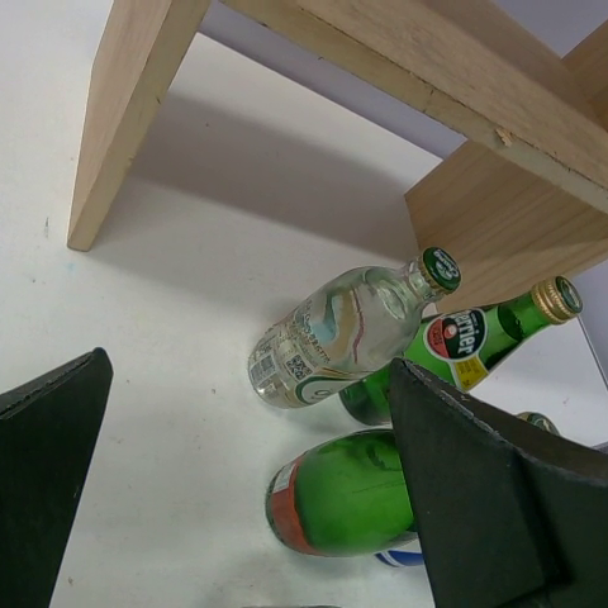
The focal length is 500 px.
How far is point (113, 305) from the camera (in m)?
0.34
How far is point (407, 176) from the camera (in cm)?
64.9
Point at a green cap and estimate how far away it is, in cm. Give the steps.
Position in the image: (438, 266)
Opposite edges: (423, 253), (456, 286)
Size in pixels = sqrt((456 - 423)^2 + (286 - 253)^2) = 47 px
True size ≈ 2.5 cm
Depth = focal length * true size / size in pixels = 500 * 2.5 / 47 = 26.6 cm
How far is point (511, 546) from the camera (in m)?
0.07
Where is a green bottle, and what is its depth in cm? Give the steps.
Position in the image: (337, 500)
Opposite edges: (323, 445), (350, 554)
Size in pixels = sqrt((350 - 323)^2 + (554 - 445)^2) = 112 px
True size ≈ 6.2 cm
Depth = focal length * true size / size in pixels = 500 * 6.2 / 112 = 27.7 cm
